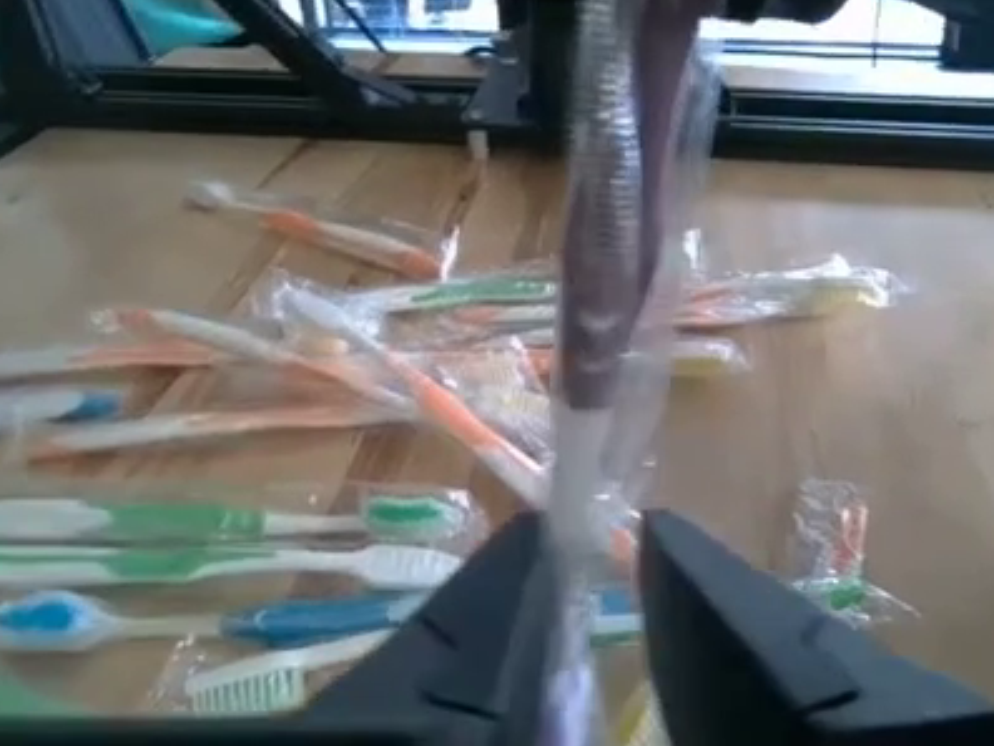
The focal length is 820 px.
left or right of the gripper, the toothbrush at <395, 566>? Left for the toothbrush at <395, 566>.
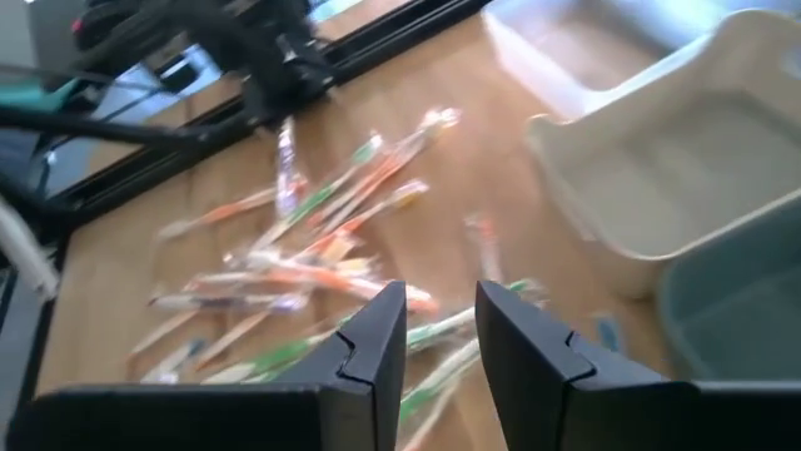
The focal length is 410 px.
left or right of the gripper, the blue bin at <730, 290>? Right for the blue bin at <730, 290>.
